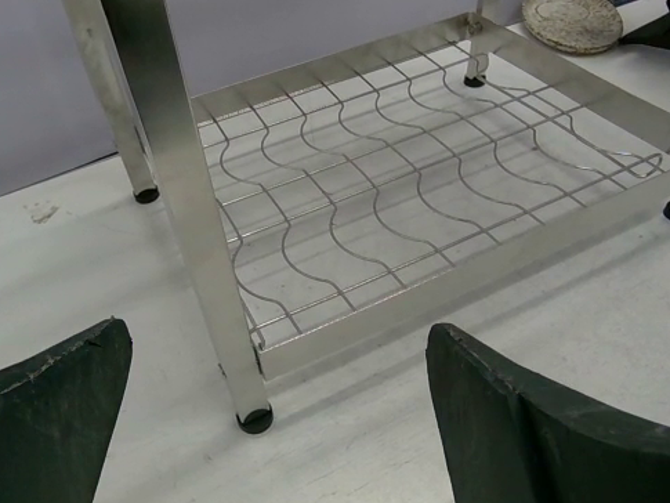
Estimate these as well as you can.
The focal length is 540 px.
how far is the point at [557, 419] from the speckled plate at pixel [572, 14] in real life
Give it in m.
0.776 m
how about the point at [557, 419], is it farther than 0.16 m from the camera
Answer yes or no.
no
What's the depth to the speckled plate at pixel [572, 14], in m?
0.730 m
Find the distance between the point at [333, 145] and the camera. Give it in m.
0.555 m
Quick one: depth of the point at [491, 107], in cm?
59.5 cm
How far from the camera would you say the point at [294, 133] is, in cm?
57.2 cm
